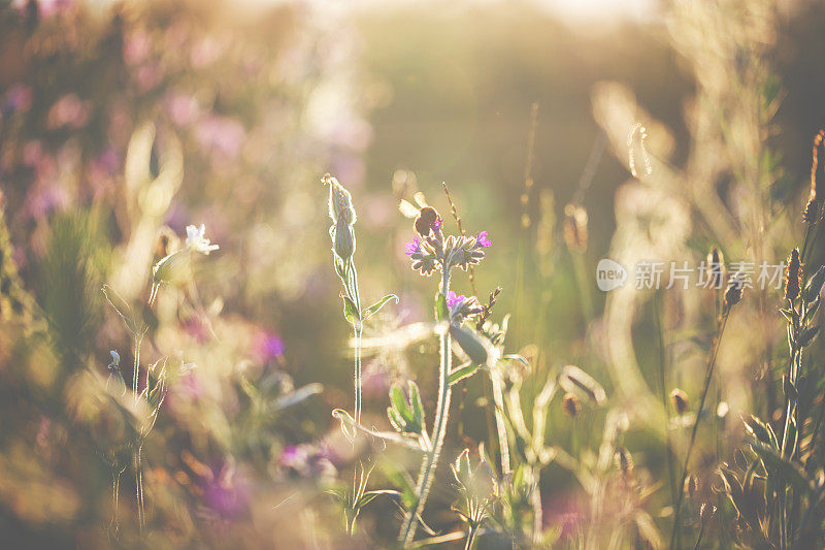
Prompt: Checking: how far is the dried seed pod seen at (x=793, y=276) from the green stem seen at (x=435, y=435)?
1. 50.7 cm
2. 93.6 cm
3. 14.9 cm
4. 27.5 cm
Response: 3

Prompt: How far is the fuzzy leaf seen at (x=782, y=465) from where the picture was taken?
1. 44.4 cm
2. 76.8 cm
3. 25.6 cm
4. 133.1 cm
Response: 3

Prompt: Give me the depth of the dried seed pod seen at (x=793, y=276).
1. 12.7 cm
2. 130.7 cm
3. 60.1 cm
4. 27.6 cm
Response: 4

Prompt: what depth is the green leaf seen at (x=406, y=410) at
1. 26.7 cm
2. 51.7 cm
Response: 1

Prompt: What is the distance between the camera and the green stem seen at (x=435, y=435)?
1. 14.7 cm
2. 25.8 cm
3. 45.1 cm
4. 8.4 cm
Response: 2

Prompt: Check: the surface at (x=63, y=263) nearer than 64 cm to camera?
1. Yes
2. No
Response: 1

